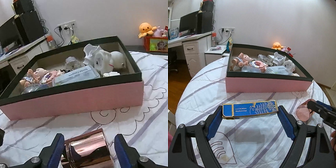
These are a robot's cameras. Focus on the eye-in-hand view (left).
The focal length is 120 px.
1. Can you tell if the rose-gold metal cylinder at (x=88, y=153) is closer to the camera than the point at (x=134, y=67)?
yep
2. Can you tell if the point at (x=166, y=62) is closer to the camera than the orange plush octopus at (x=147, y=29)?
yep
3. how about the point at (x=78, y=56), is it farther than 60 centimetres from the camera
nope
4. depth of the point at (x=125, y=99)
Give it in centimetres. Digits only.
17.3
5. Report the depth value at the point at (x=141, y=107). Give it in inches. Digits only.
6.8
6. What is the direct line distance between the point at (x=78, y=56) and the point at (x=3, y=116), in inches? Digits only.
11.1
